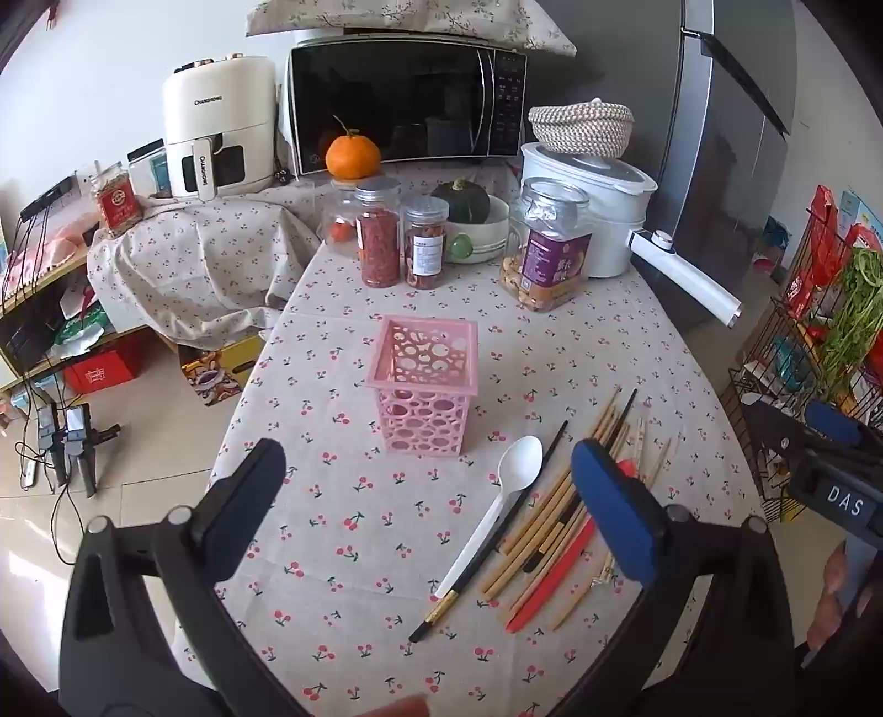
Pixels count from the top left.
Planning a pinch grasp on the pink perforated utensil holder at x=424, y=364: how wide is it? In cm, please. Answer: 7.5 cm
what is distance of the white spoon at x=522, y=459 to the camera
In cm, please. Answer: 28.3 cm
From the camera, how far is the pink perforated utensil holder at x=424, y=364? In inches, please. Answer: 12.1 in
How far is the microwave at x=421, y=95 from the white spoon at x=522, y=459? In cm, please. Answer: 59.2 cm
